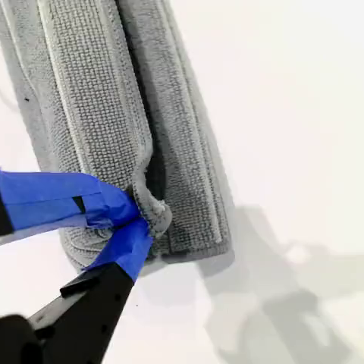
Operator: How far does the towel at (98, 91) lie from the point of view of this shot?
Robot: It's roughly 15.1 centimeters from the lens.
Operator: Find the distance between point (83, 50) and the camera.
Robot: Close to 15.2 centimeters.
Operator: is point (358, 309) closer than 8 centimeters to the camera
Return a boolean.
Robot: False
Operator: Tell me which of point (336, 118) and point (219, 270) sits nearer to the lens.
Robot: Point (336, 118), it seems.
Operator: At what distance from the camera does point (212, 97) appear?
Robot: Depth: 17.2 centimeters.
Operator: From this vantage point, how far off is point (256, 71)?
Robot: 16.0 centimeters.
